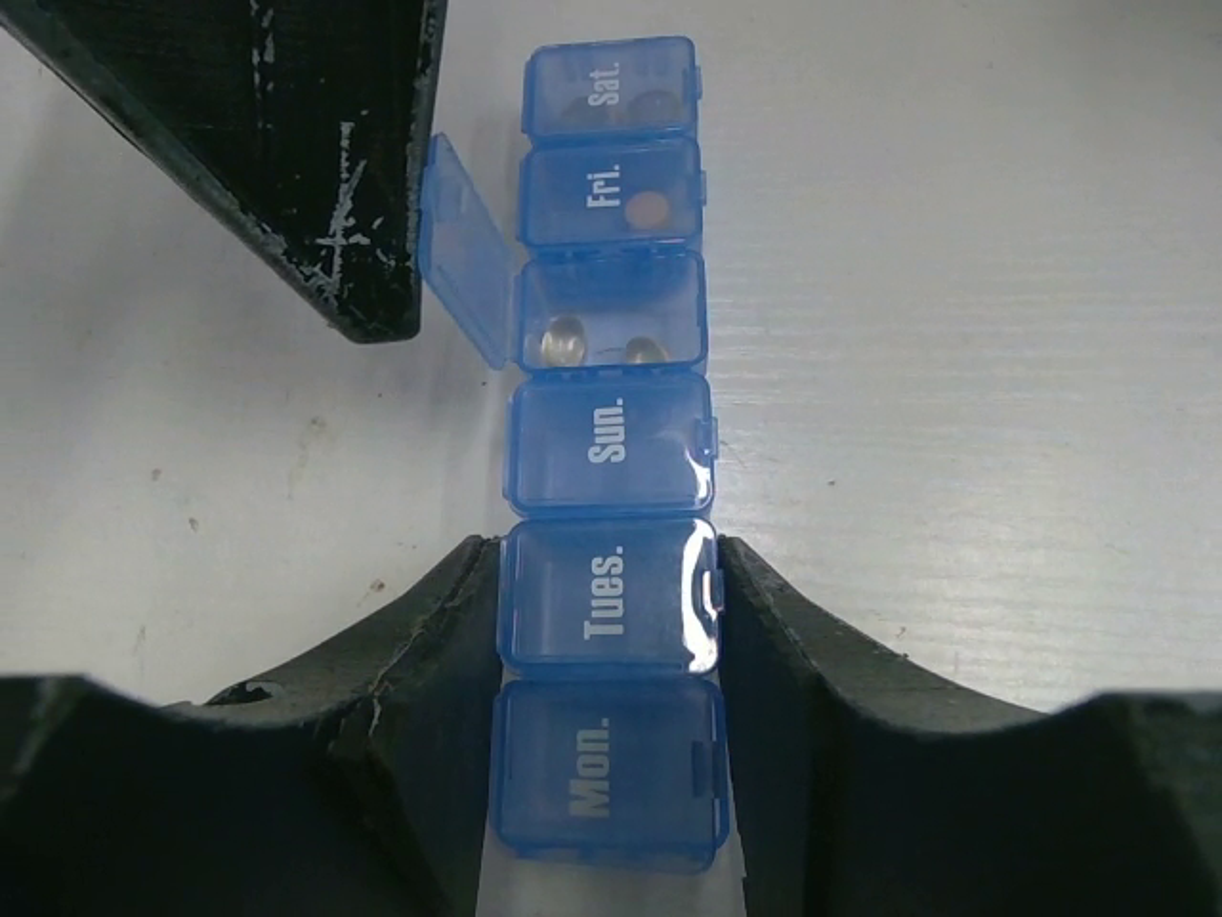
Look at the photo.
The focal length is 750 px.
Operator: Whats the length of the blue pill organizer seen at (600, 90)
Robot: About 40 millimetres.
